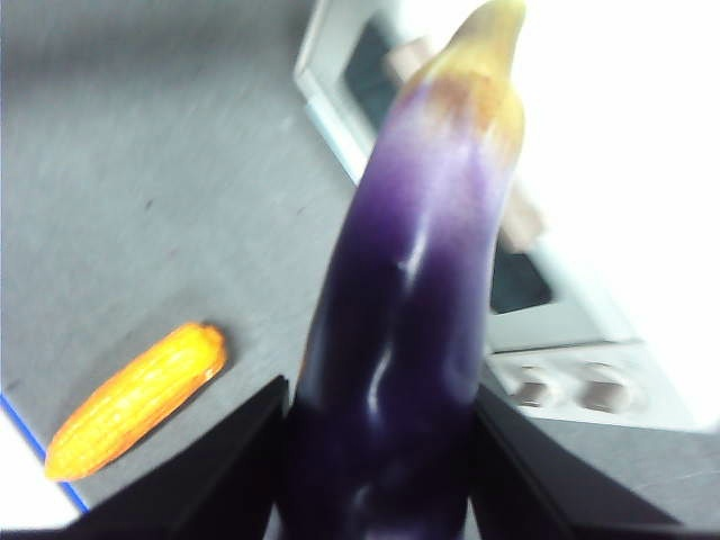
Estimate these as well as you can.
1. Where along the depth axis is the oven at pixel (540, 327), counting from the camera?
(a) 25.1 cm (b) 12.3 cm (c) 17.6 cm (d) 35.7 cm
(d) 35.7 cm
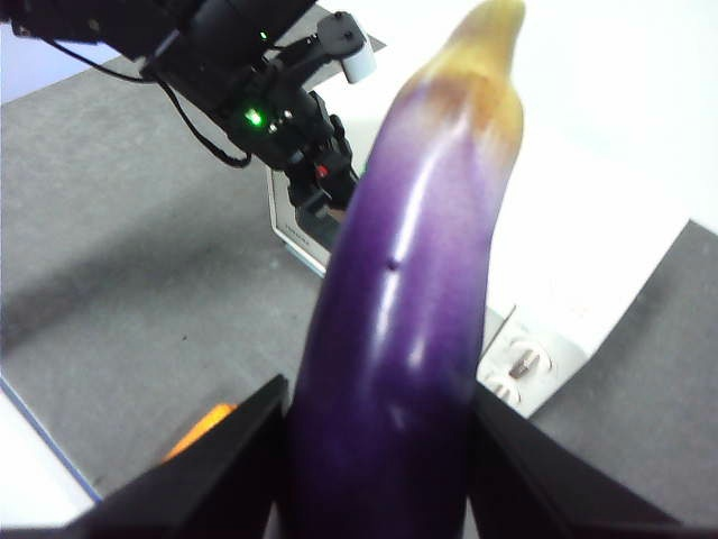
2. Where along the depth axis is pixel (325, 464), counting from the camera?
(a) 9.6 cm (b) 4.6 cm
(a) 9.6 cm
